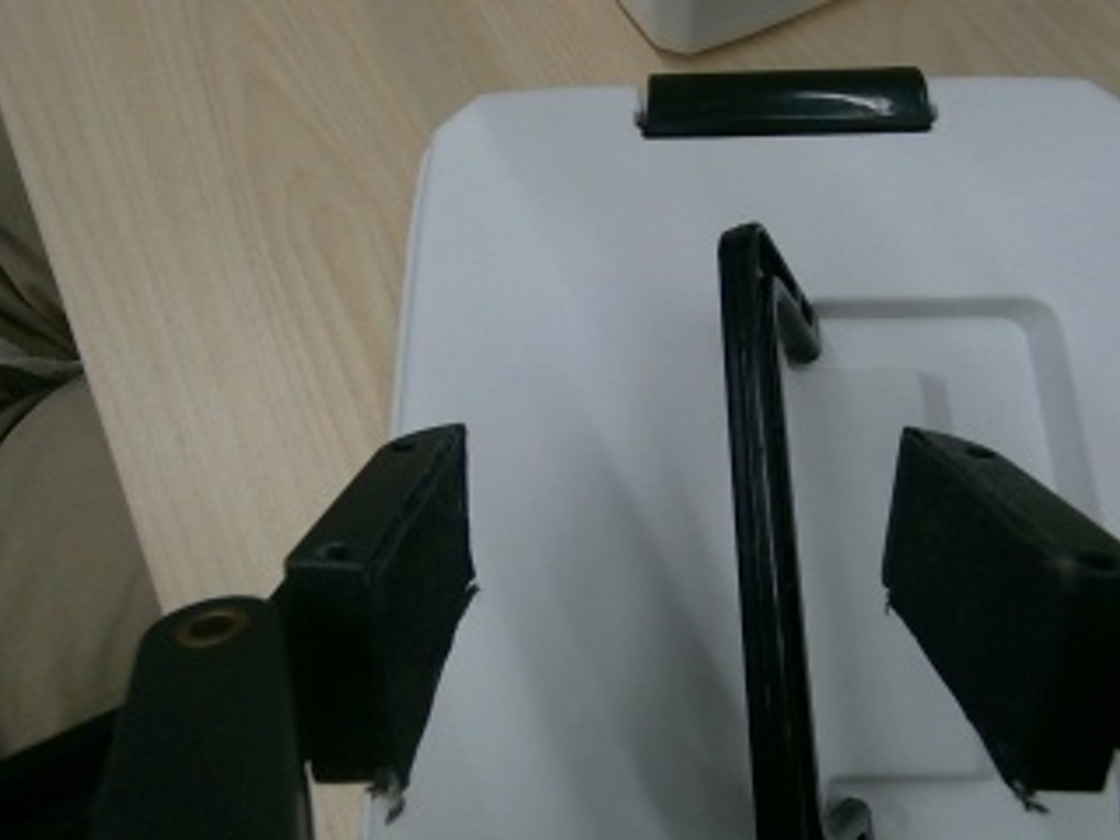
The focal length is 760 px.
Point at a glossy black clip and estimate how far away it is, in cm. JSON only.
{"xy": [789, 99], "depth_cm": 18.4}
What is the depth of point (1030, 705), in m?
0.071
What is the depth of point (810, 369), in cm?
17.1
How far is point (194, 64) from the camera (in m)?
0.229
